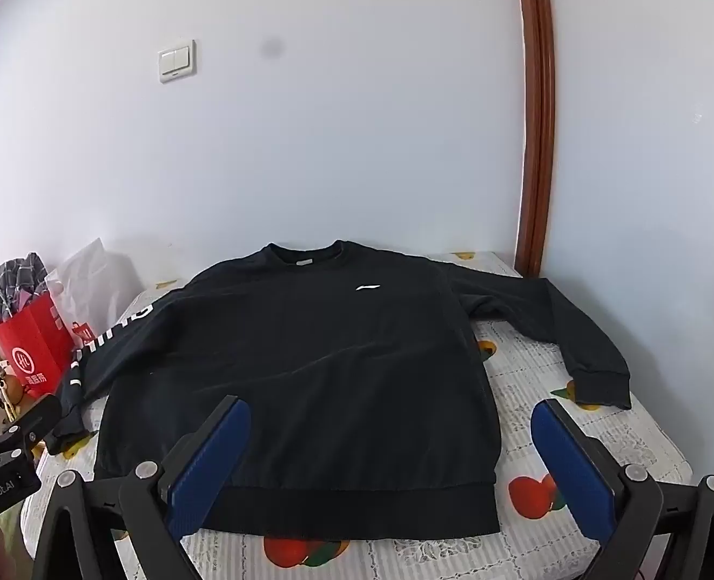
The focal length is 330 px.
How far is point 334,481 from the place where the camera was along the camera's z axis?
28.6 centimetres

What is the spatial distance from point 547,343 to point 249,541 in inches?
19.35

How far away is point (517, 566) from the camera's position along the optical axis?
18.7 cm

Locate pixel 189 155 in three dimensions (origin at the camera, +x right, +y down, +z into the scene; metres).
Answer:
(-0.374, -0.294, 0.626)

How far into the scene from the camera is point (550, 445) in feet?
0.28

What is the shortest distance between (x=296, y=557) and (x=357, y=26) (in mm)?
849

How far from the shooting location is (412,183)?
710 mm

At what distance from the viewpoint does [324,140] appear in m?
0.65

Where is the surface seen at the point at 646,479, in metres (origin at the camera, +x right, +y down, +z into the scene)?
(0.070, 0.047, 0.048)

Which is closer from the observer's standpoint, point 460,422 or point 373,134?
point 460,422

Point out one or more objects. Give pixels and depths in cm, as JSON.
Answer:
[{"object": "sweatshirt", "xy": [297, 369], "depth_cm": 43.5}]

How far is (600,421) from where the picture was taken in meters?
0.31

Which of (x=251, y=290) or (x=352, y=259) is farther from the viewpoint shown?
(x=352, y=259)

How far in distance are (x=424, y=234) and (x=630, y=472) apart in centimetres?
74.0

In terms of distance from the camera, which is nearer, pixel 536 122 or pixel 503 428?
pixel 503 428

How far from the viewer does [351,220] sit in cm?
73.5

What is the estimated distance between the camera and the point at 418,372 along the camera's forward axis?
1.310ft

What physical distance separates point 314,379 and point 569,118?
0.71 metres
